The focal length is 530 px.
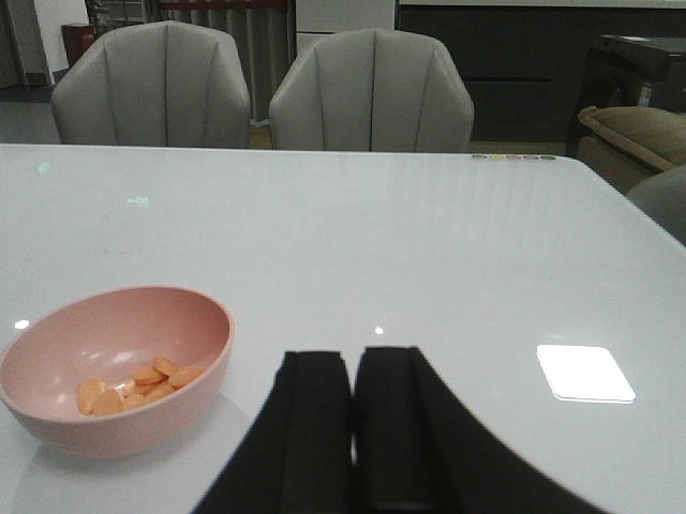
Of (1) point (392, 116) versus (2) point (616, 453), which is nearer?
(2) point (616, 453)

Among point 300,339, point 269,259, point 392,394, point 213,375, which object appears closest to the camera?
point 392,394

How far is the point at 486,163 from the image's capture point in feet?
2.825

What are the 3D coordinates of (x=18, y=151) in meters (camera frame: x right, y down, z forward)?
(-0.534, -0.155, 0.886)

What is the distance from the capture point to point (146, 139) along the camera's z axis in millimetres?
1378

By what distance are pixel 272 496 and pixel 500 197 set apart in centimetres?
70.0

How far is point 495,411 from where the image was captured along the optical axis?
1.183 ft

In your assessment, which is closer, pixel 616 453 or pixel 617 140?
pixel 616 453

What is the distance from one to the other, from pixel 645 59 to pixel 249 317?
173.9cm

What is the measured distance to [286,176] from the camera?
792 millimetres

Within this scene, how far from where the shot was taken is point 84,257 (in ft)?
1.812

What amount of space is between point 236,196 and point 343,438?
657 mm

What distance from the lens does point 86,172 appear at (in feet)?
2.609

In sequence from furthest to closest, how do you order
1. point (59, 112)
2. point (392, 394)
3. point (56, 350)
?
point (59, 112), point (56, 350), point (392, 394)

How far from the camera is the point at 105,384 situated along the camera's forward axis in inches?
14.41

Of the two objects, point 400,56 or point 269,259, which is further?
point 400,56

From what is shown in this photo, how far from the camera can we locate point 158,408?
285 millimetres

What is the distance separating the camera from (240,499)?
0.227ft

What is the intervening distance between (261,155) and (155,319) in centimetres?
53.4

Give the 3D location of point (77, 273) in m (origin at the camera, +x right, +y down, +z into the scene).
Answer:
(-0.257, 0.029, 0.522)

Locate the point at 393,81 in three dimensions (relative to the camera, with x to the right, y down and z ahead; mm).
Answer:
(132, -395, 1285)

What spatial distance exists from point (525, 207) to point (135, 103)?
1.050 m

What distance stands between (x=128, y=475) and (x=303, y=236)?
33.9 centimetres
